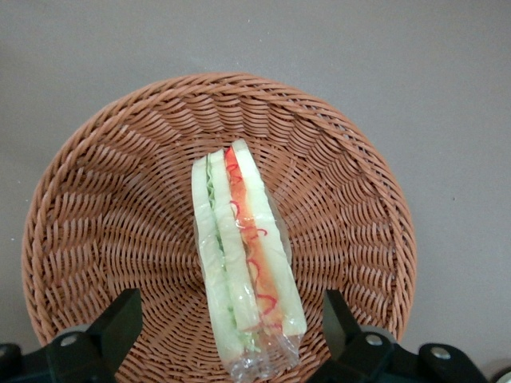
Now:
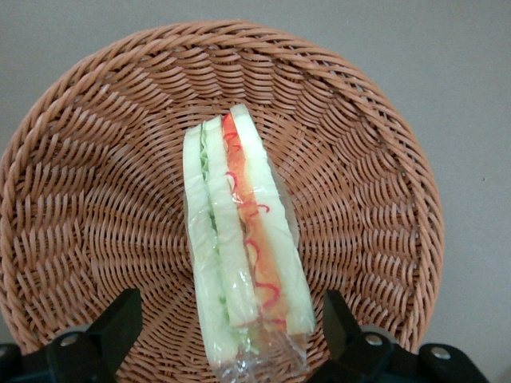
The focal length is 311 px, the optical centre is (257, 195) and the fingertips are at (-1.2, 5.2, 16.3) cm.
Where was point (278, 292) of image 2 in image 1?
[275, 302]
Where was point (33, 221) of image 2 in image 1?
[59, 242]
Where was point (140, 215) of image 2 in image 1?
[152, 235]
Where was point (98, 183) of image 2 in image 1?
[114, 207]
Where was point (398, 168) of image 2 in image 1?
[376, 194]
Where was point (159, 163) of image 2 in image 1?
[169, 190]
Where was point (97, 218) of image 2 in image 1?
[113, 238]
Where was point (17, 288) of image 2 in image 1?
[45, 302]
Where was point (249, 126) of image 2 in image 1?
[248, 159]
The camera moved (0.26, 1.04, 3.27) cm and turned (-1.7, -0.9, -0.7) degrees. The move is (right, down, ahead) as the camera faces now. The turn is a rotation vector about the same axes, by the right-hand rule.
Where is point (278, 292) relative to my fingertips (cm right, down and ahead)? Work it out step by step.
Same point in image 1: (275, 302)
Lens distortion: small
Without the rotation = (275, 302) rotated by (1.7, 0.9, 0.7) degrees = (278, 292)
Shift in x = 278 - 278 = 0 px, too small to triangulate
Depth ≈ 13.1 cm
Right of the camera = (x - centre x) * depth / focal length = (278 - 257) * 13.1 / 311 = 0.9 cm
Down from the camera = (y - centre y) * depth / focal length = (292 - 195) * 13.1 / 311 = 4.1 cm
From the fingertips = (right, down, depth) - fingertips = (0.9, 4.1, 13.1) - (-1.2, 5.2, 16.3) = (2.1, -1.1, -3.2) cm
Would the fingertips close on that exact spot? maybe
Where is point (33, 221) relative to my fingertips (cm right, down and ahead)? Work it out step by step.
Same point in image 1: (59, 242)
Lens distortion: small
Without the rotation = (59, 242) rotated by (1.7, 0.9, 0.7) degrees = (66, 230)
Shift in x = 66 - 33 = 33 px
Pixels from centre = 66 - 257 = -191 px
Depth = (focal length * move right - pixels from centre * move ahead) / shift = (311 * 0.26 - (-191) * 3.27) / 33 = (80.86 - (-624.57)) / 33 = 705.43 / 33 = 21.4 cm
Right of the camera ≈ -15.6 cm
Down from the camera ≈ 1.8 cm
From the fingertips = (right, down, depth) - fingertips = (-15.6, 1.8, 21.4) - (-1.2, 5.2, 16.3) = (-14.4, -3.4, 5.1) cm
Would the fingertips close on that exact spot? no
